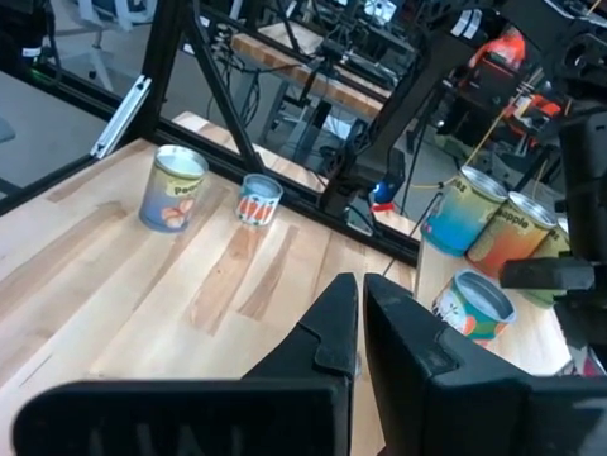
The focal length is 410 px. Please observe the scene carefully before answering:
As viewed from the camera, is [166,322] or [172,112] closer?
[166,322]

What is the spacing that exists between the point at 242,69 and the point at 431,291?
4.898ft

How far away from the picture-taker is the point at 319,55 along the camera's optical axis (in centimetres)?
169.3

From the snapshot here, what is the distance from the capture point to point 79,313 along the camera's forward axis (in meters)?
0.423

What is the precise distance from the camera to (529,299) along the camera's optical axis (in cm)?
51.5

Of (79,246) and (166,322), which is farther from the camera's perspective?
(79,246)

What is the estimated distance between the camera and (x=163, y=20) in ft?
2.077

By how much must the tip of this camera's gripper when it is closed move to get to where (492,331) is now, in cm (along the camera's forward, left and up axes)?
(23.5, -14.5, -7.0)

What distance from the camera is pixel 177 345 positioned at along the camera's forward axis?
43.9cm

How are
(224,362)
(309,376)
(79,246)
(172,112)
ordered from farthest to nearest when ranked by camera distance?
(172,112), (79,246), (224,362), (309,376)

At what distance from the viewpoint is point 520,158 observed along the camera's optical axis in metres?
4.075

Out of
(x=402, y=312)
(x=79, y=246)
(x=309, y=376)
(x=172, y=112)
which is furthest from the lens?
(x=172, y=112)

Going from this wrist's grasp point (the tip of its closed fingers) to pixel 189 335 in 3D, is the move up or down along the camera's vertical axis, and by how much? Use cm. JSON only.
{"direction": "down", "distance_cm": 9.7}

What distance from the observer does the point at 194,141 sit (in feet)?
2.536

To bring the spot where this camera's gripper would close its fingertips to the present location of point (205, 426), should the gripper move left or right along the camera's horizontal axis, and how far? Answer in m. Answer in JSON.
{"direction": "left", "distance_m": 0.026}

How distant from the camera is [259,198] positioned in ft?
2.098

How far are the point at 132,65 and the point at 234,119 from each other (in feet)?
8.824

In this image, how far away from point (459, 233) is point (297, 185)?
14.19 inches

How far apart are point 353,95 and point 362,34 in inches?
21.65

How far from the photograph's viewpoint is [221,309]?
500 mm

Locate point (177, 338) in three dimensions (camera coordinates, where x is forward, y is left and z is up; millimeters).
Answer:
(444, 132, -117)

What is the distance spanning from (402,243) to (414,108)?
279 mm

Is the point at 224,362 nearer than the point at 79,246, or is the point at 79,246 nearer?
the point at 224,362

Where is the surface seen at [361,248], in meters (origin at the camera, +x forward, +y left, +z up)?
(0.742, -0.105, -0.038)

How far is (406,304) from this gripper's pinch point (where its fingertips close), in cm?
2.4

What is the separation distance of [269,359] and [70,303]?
0.433 meters

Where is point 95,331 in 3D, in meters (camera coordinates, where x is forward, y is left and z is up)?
(0.415, 0.203, -0.101)
